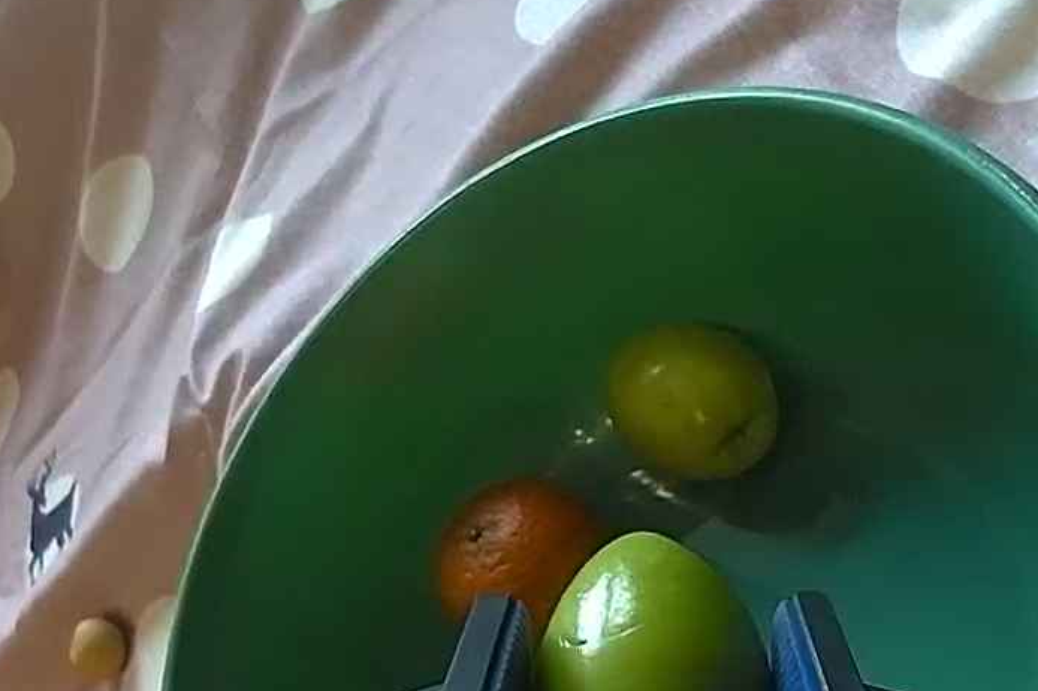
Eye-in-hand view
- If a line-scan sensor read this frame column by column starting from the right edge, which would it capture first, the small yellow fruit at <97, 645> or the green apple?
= the green apple
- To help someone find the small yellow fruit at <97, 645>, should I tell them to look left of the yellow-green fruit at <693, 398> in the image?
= yes
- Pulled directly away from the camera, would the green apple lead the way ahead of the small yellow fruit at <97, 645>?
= no
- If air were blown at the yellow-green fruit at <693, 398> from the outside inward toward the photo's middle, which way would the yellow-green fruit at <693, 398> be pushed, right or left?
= left
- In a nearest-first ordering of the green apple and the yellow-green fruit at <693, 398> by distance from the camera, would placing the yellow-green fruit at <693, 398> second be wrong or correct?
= correct
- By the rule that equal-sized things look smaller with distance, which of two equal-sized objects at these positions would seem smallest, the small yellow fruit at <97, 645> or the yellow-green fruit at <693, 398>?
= the small yellow fruit
